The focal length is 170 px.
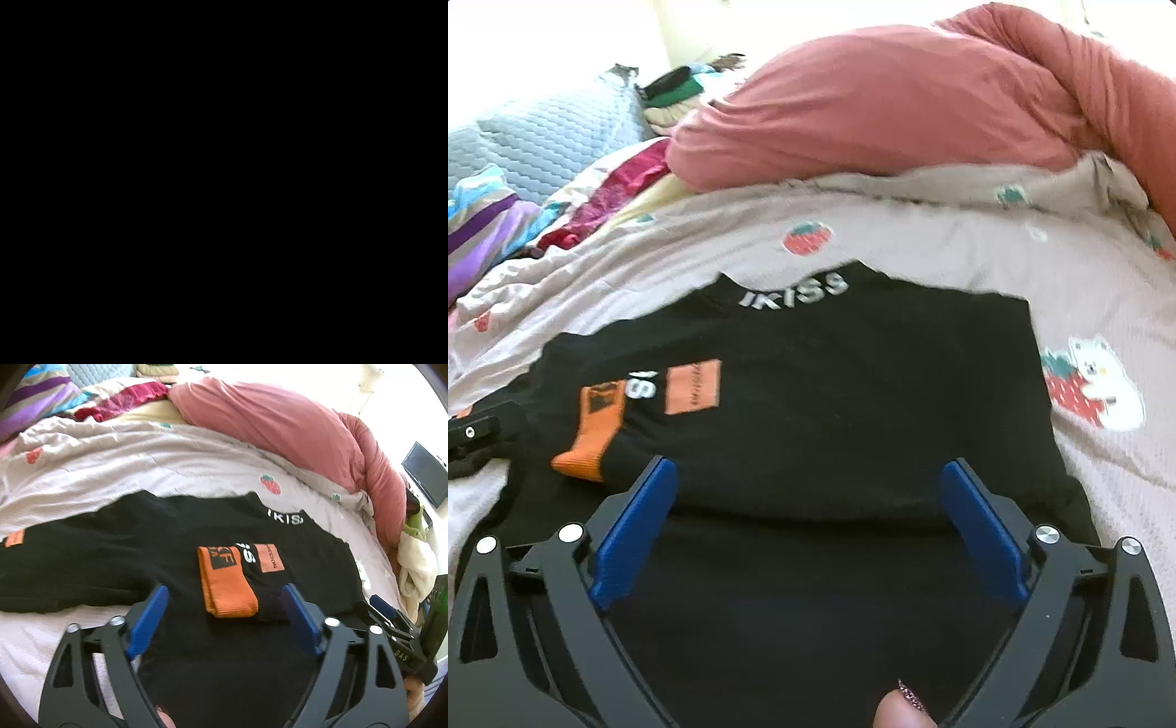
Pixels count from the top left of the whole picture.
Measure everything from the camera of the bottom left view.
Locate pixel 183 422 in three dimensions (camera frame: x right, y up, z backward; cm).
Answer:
(-13.7, 40.8, -46.8)

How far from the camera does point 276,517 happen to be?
0.312m

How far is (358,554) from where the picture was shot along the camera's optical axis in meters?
0.374

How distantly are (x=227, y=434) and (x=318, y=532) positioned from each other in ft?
1.246

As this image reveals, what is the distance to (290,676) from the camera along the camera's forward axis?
0.141 m

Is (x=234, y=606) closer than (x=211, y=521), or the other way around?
(x=234, y=606)

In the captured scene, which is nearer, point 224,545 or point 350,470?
point 224,545

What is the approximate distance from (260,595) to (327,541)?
9.63 inches

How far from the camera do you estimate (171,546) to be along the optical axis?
0.190 meters

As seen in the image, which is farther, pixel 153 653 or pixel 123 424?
pixel 123 424

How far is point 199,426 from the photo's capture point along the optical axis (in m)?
0.447

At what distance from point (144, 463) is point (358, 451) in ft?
2.226

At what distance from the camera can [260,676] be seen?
13.3 centimetres

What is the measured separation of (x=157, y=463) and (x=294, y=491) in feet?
1.132

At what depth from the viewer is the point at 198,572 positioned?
190 mm

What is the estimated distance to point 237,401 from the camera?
370mm

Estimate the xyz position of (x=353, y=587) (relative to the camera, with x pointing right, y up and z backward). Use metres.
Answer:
(0.267, -0.091, -0.272)
